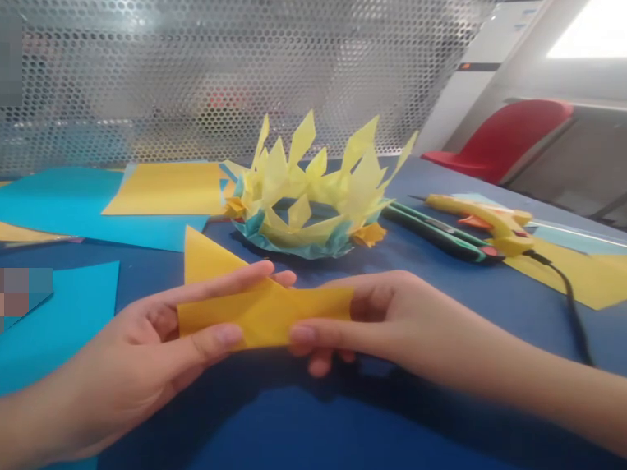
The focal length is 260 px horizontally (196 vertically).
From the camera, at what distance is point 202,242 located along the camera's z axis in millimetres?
156

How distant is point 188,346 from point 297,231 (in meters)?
0.16

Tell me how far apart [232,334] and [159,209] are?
23.7 centimetres

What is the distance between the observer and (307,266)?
267 millimetres

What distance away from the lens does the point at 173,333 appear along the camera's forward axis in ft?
0.43

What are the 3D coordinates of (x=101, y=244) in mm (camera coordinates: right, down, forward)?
(-223, 16, 223)

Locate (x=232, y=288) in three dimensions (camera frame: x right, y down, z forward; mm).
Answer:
(-44, 39, 139)

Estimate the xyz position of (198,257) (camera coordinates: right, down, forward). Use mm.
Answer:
(-71, 20, 151)

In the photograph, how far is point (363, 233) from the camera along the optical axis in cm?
28.0

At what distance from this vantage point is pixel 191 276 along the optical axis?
0.485 ft

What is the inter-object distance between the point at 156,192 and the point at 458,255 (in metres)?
0.37

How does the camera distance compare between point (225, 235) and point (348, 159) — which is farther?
point (348, 159)

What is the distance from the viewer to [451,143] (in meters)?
2.78

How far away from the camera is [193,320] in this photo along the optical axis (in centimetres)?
13.3

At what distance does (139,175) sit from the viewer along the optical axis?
1.134ft

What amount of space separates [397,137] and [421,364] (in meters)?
0.59

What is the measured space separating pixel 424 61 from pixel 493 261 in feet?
1.53

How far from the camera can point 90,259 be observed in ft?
0.66

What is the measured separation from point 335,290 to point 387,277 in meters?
0.03
